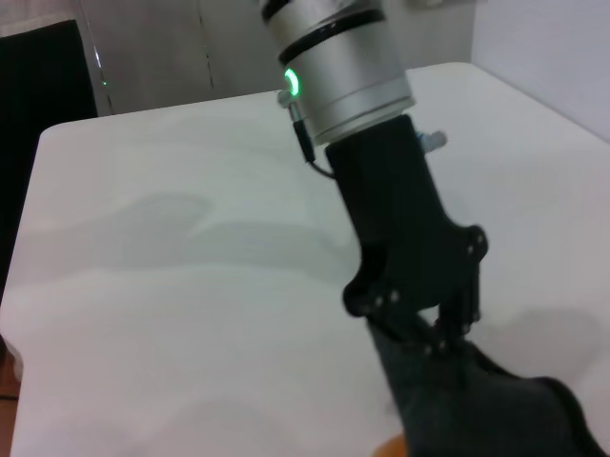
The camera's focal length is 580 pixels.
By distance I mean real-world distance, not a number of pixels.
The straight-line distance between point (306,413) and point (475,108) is 480 millimetres.
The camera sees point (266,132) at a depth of 662 millimetres.
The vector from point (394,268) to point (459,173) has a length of 331 millimetres.
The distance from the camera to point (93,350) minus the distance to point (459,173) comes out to -177 millimetres.
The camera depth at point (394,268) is 269 millimetres.
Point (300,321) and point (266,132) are 311 millimetres apart.
